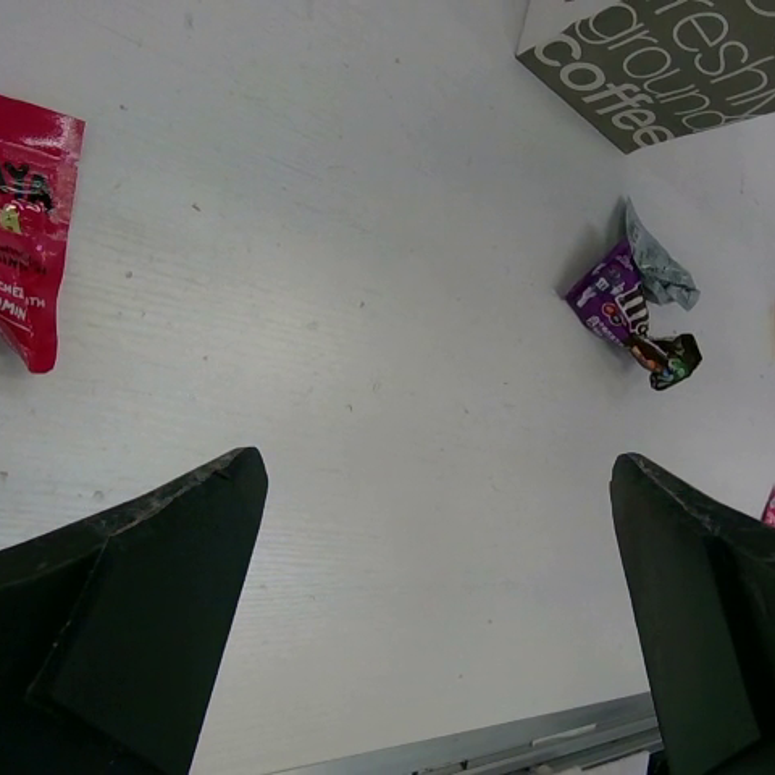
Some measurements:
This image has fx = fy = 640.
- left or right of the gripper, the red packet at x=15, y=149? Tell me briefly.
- Easy: left.
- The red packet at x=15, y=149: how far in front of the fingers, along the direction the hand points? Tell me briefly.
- 0.136m along the approach axis.
